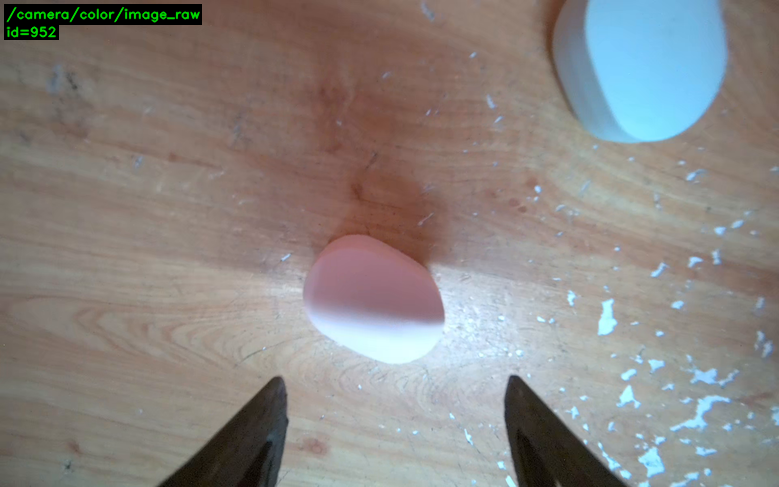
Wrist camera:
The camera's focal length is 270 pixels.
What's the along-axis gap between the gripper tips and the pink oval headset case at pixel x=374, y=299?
23 mm
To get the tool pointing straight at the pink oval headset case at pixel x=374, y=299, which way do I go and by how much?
8 mm left, then 18 mm up
